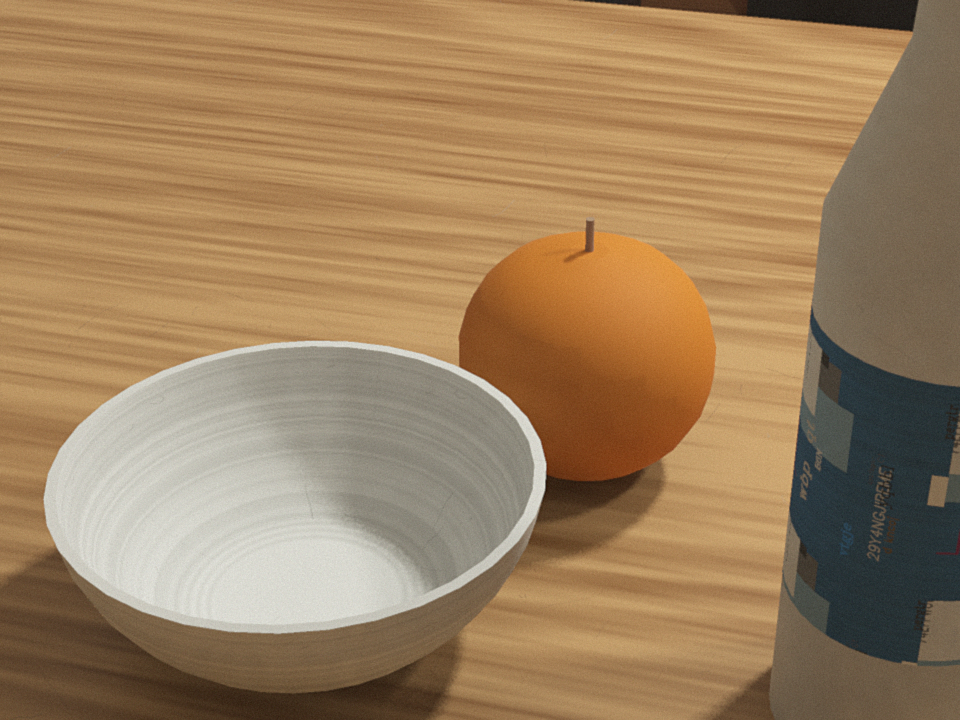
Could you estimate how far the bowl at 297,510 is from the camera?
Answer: ~0.496 m
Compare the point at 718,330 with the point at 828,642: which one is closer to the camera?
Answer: The point at 828,642
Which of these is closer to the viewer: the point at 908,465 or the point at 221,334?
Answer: The point at 908,465
